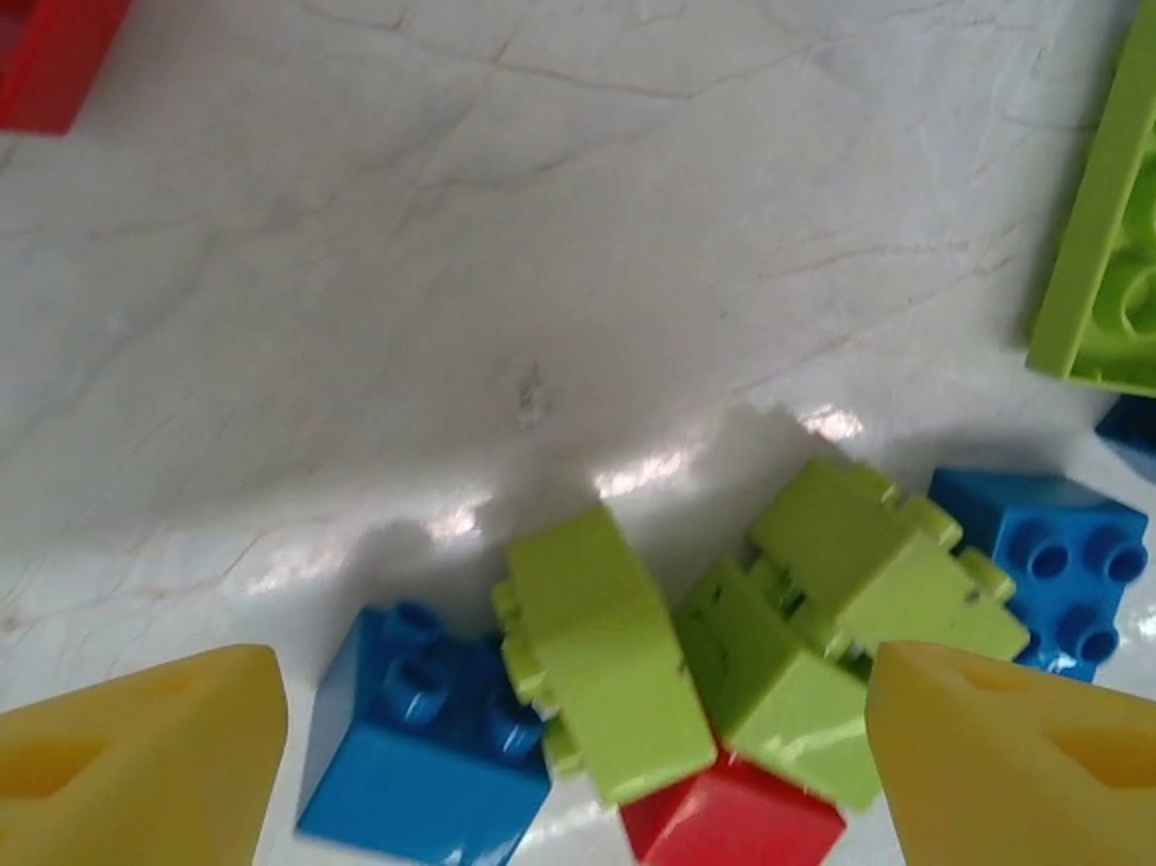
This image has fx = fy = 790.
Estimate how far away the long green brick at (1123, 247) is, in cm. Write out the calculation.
Real span ~ 5.9 cm
Endpoints: (1123, 45), (1123, 393)
Span in pixels = 393 - 45 = 348 px
Distance = focal length * real span / span in pixels = 790 * 5.9 / 348 = 13.4 cm
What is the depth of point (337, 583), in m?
0.131
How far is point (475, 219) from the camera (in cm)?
12.0
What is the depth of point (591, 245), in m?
0.125
